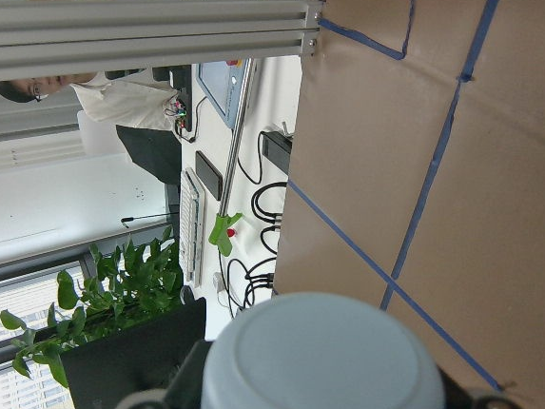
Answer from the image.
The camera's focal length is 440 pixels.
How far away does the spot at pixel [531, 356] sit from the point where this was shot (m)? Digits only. 0.39
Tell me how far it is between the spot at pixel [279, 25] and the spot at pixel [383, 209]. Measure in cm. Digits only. 24
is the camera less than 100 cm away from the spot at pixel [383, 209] Yes.
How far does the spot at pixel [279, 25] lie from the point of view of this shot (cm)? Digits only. 50
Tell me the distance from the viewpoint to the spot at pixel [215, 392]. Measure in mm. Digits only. 103
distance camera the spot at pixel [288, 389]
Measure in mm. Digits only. 100
